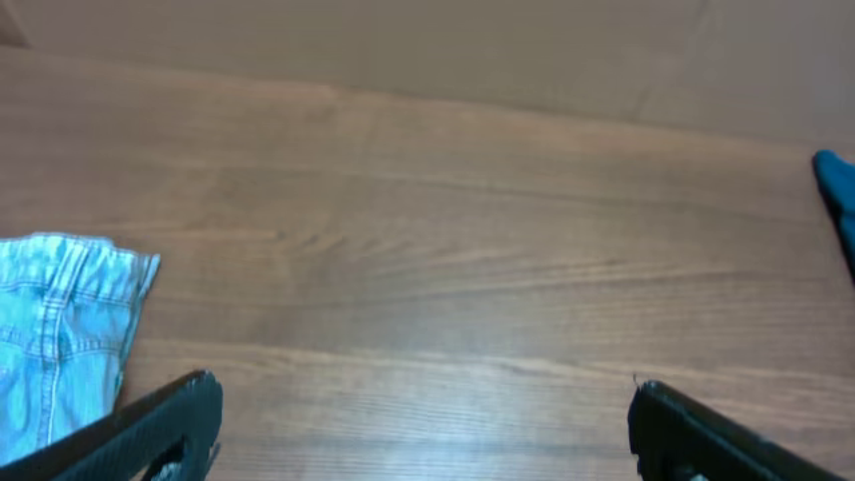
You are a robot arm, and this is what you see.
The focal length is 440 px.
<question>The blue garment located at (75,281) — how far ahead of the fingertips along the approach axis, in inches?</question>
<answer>7.6 in</answer>
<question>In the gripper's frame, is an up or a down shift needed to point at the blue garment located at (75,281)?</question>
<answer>down</answer>
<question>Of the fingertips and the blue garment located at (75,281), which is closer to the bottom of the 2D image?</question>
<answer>the fingertips</answer>
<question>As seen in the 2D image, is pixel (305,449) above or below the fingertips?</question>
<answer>below</answer>
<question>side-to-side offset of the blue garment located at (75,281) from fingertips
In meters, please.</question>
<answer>0.254 m left</answer>
